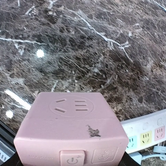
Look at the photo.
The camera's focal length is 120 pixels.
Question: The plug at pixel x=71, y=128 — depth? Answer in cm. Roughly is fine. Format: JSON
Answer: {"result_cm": 6}

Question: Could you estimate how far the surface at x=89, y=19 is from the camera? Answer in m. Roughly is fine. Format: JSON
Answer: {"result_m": 0.28}

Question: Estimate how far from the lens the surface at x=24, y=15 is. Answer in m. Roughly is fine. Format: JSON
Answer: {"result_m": 0.28}

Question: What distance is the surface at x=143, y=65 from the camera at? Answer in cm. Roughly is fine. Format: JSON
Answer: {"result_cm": 28}

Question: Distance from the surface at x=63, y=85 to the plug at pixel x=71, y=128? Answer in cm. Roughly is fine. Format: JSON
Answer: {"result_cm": 21}

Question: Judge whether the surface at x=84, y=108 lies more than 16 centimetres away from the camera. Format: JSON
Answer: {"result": false}

